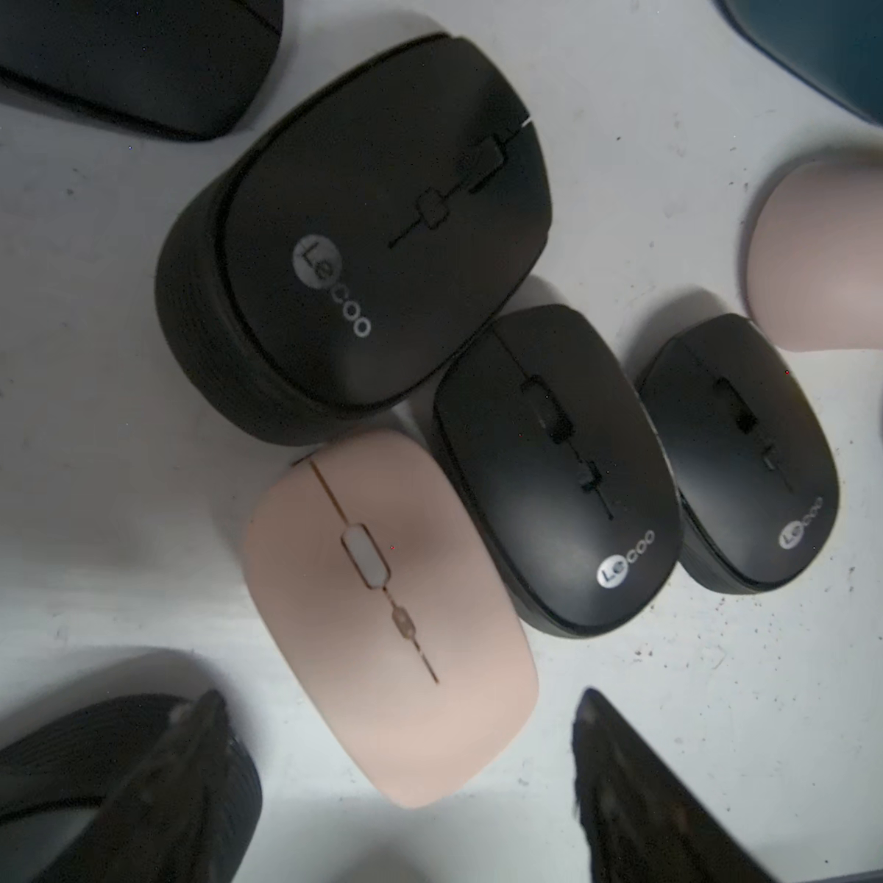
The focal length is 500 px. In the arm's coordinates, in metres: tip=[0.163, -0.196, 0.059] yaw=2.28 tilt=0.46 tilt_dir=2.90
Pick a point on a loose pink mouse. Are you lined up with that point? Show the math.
Loose pink mouse: at (383, 612)
Where the gripper would land: (357, 638)
Offset right in the image ≈ 0.007 m
Offset up in the image ≈ 0.005 m
Image right, in the arm's axes = (cos(yaw), sin(yaw)) = (cos(2.28), sin(2.28)) = (-0.651, 0.759)
Image up, in the arm's axes = (-sin(yaw), cos(yaw)) = (-0.759, -0.651)
Move = offset right × image right + offset up × image up = 0.007 × (-0.651, 0.759) + 0.005 × (-0.759, -0.651) = (-0.008, 0.002) m
Goal = tip + move = (0.163, -0.196) + (-0.008, 0.002) = (0.155, -0.194) m
Distance to move = √((-0.008)² + 0.002²) = 0.008 m
Lined up (within 0.02 m)? 0.008 < 0.02, so yes
